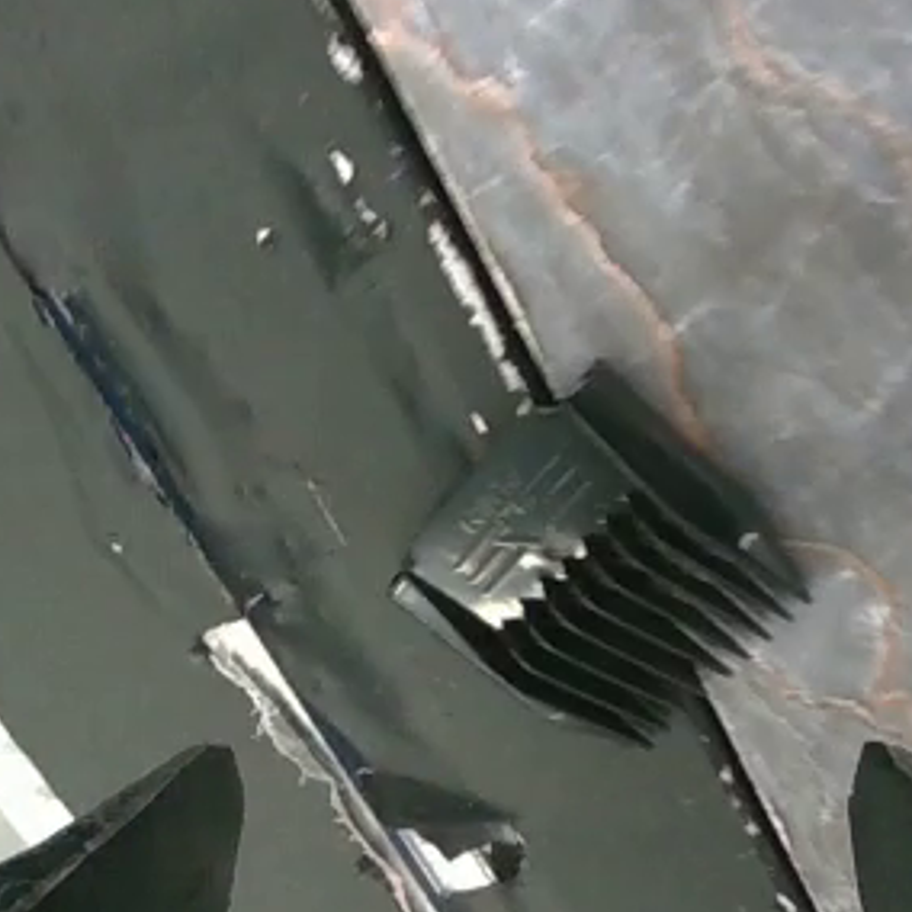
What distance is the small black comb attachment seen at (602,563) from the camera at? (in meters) 0.195 m
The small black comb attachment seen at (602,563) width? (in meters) 0.049 m
